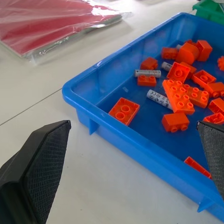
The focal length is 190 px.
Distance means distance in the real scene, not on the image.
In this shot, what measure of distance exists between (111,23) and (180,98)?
0.292 meters

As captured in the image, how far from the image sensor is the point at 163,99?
0.266 meters

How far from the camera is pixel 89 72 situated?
22.3 centimetres

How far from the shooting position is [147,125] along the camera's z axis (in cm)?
24.7

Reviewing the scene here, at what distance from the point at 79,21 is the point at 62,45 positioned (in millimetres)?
82

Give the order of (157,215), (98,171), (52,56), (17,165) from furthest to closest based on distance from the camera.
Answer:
(52,56) > (98,171) > (157,215) > (17,165)

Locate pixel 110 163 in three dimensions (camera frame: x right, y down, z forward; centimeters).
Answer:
(-0.2, 6.0, 21.1)

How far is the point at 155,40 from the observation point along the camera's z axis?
0.331 metres

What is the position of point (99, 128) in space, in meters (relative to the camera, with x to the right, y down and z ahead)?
(-0.015, 0.020, 0.218)

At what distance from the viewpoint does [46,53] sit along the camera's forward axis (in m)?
0.344

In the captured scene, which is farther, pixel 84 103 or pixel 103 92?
pixel 103 92

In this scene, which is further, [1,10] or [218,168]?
[1,10]

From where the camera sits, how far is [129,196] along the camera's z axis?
0.617 ft

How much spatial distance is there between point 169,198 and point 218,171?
0.418 feet

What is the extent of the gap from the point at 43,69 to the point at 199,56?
29.4cm

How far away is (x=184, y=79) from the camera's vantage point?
29.7cm

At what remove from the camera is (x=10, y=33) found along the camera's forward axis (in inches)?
13.58
